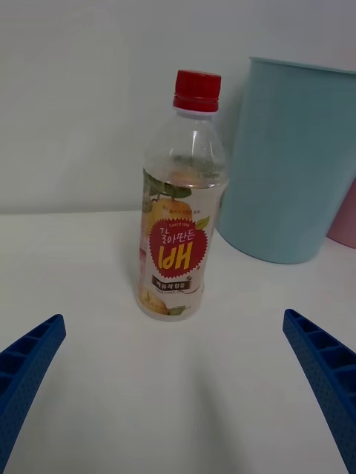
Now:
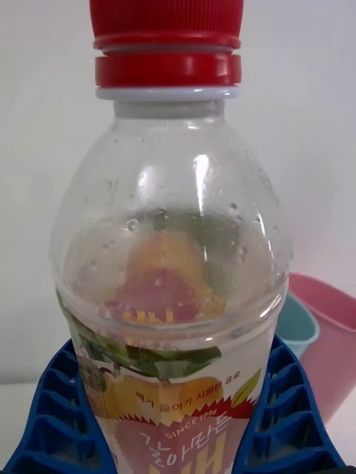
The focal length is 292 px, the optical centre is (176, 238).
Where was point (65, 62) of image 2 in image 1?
out of view
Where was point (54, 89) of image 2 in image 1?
out of view
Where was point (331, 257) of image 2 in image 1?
out of view
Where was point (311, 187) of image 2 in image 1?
out of view
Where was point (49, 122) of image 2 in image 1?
out of view
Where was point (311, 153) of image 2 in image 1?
out of view
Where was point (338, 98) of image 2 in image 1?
out of view
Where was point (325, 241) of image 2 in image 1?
out of view
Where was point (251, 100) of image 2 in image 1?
out of view
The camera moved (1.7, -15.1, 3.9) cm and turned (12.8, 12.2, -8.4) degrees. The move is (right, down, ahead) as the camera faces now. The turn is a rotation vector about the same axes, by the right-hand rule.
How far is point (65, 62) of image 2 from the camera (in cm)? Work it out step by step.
Match in image 1: out of view, so can't triangulate
Estimated depth ≈ 26.6 cm
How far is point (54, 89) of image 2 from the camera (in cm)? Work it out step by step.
Match in image 1: out of view, so can't triangulate
Estimated depth ≈ 27.2 cm
